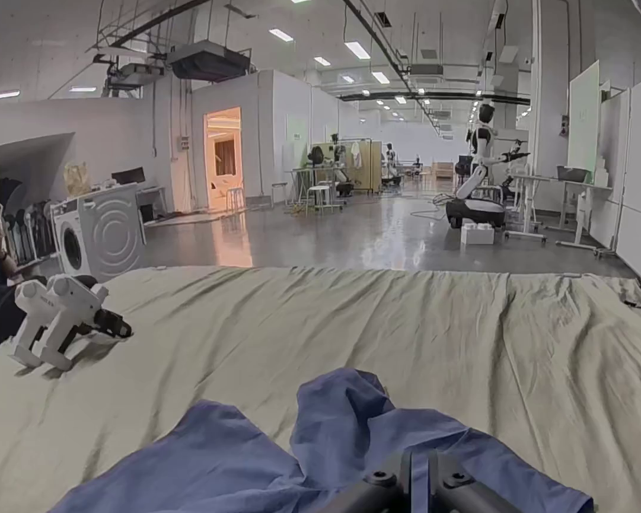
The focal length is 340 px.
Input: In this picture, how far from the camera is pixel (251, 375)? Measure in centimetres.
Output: 49
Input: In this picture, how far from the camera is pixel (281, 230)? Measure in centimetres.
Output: 477
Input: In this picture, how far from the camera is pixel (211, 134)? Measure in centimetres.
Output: 737
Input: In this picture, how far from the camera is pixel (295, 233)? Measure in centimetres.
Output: 449
